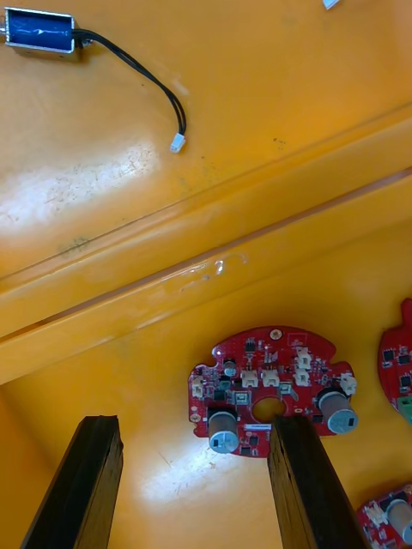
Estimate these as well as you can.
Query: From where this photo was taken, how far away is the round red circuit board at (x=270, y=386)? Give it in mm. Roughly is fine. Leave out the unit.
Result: 186
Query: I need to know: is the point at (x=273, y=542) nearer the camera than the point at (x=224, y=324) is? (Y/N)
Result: N.
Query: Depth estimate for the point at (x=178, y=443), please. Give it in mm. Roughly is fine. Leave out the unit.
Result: 206
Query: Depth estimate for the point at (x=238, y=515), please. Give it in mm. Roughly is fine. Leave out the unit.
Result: 216
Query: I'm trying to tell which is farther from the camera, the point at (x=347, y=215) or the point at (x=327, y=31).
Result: point at (x=327, y=31)
